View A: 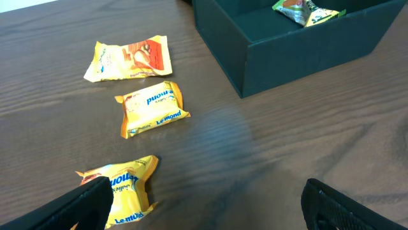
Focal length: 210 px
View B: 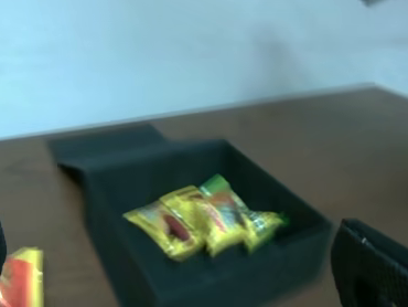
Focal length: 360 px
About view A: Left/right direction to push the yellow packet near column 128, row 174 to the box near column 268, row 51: right.
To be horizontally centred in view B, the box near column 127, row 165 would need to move right.
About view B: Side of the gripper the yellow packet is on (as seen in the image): right
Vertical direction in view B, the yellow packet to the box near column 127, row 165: up.
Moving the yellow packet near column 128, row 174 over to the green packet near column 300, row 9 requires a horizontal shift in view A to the right.
